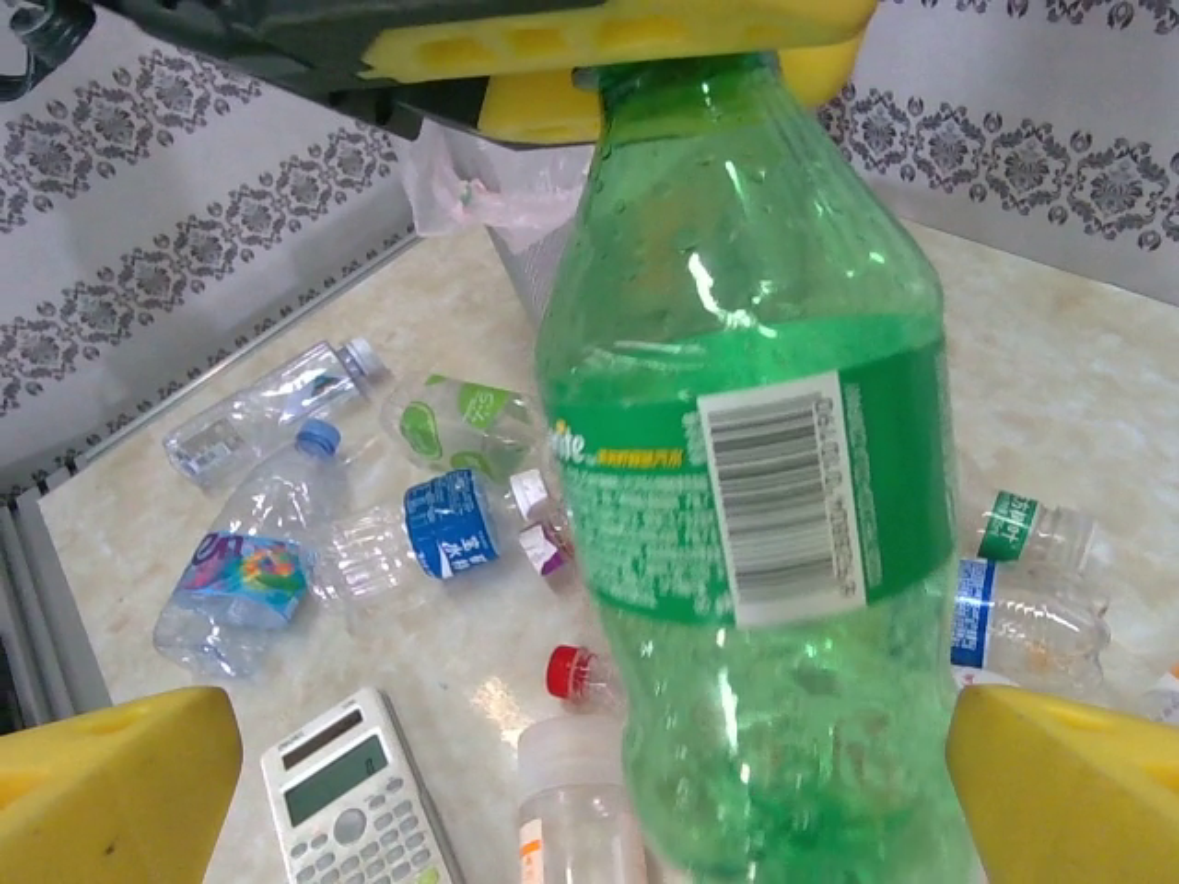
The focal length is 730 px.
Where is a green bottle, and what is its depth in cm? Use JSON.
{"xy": [737, 369], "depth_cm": 8.8}
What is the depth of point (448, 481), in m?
0.47
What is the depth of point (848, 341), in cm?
8.8
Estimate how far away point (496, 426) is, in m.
0.50
